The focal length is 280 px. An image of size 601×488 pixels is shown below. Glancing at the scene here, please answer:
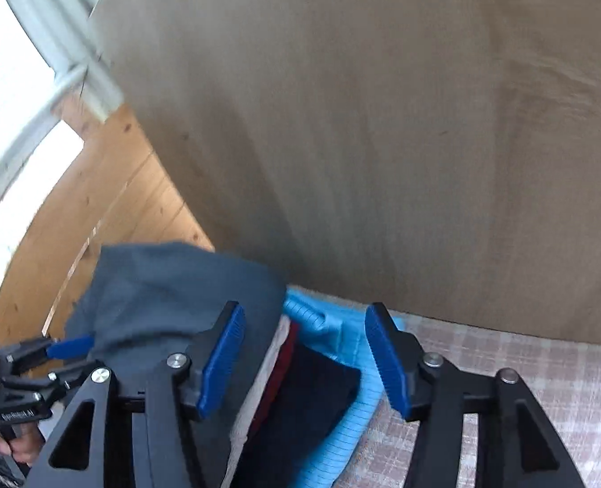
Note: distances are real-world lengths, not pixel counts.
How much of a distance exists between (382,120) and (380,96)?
17 mm

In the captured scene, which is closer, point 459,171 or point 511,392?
point 511,392

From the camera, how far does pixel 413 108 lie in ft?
0.501

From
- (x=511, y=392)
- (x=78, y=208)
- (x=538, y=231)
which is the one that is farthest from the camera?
(x=78, y=208)

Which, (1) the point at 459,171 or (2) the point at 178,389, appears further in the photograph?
(1) the point at 459,171

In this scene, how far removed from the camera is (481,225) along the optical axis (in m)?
0.182

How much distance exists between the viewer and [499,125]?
12.3 cm

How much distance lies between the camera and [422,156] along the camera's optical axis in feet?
0.567

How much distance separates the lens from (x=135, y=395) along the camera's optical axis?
59 millimetres

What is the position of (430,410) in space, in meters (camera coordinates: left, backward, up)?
(-0.031, -0.052, -0.040)

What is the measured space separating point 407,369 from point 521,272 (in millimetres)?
196

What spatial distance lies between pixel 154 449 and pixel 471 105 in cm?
20.5

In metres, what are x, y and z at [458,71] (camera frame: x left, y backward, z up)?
(-0.092, -0.117, 0.100)

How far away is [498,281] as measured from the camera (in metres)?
0.198

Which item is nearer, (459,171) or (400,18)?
(400,18)

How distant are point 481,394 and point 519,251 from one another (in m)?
0.178

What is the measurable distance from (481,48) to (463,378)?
6.23 inches

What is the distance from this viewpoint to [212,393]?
0.067 m

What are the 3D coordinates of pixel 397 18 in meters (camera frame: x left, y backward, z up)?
(-0.057, -0.113, 0.132)

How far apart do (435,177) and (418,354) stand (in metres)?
0.146

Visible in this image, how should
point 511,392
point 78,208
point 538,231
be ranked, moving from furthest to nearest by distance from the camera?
point 78,208 > point 538,231 > point 511,392

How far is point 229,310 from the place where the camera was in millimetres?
100

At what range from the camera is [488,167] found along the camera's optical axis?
14.8 cm
